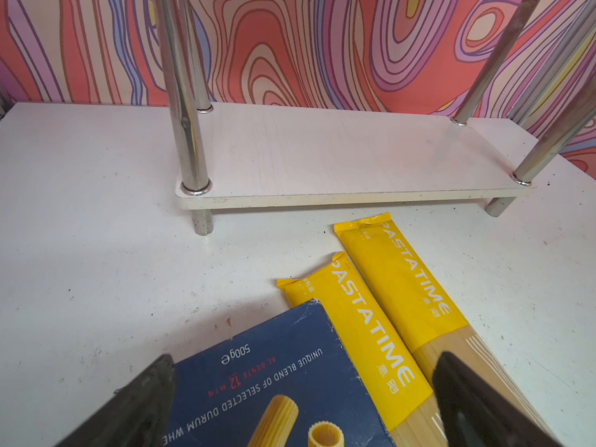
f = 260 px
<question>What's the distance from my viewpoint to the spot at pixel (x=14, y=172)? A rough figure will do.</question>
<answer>I'd estimate 34 centimetres.</answer>
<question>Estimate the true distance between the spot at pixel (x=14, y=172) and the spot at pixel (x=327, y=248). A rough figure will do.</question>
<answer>That's roughly 41 centimetres.</answer>
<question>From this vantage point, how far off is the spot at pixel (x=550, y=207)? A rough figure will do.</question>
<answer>47 centimetres.</answer>
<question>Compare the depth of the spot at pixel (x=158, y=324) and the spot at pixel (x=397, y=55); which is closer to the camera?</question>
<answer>It's the spot at pixel (x=158, y=324).</answer>
